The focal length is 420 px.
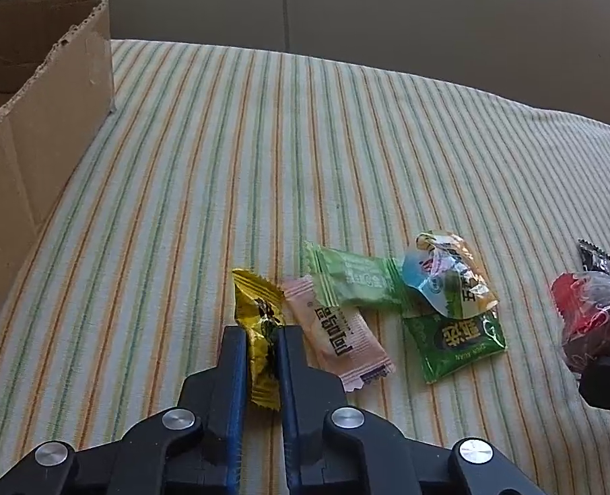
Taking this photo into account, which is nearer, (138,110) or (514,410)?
(514,410)

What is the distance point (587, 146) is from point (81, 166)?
0.356 metres

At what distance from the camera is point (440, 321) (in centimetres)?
14.2

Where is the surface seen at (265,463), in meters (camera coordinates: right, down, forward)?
(-0.010, 0.061, 0.105)

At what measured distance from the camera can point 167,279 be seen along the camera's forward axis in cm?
13.8

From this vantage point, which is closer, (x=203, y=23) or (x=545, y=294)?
(x=545, y=294)

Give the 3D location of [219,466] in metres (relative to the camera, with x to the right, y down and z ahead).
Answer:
(-0.015, 0.042, 0.070)

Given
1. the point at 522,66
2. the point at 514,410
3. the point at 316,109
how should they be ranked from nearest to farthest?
1. the point at 514,410
2. the point at 316,109
3. the point at 522,66

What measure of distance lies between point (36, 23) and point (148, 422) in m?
0.203

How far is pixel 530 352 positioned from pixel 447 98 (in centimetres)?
18.6

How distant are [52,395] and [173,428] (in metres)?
0.057

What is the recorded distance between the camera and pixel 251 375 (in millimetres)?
112

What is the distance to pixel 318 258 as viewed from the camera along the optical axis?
0.141 metres

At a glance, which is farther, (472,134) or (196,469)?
(472,134)

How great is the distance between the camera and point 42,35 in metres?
0.163

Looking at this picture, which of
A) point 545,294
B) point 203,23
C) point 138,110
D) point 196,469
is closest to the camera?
point 196,469

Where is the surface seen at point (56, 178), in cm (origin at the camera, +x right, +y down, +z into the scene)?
(-9.8, -2.7, 14.1)

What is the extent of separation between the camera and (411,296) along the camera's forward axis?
0.145m

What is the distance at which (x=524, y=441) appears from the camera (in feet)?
0.400

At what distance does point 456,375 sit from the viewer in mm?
137

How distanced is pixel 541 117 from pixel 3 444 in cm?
37.8

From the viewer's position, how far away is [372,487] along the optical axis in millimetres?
62

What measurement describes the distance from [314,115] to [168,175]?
0.088m
